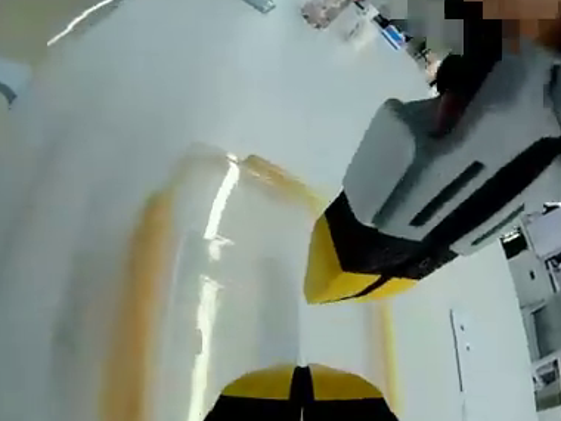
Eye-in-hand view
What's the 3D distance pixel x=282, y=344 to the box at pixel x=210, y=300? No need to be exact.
approx. 6 cm
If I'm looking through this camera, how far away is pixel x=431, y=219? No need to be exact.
approx. 8 cm
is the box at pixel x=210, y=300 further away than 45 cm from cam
no
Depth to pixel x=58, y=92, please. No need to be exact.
approx. 19 cm
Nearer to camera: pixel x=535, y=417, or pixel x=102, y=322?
pixel x=102, y=322
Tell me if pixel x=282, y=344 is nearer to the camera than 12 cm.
no
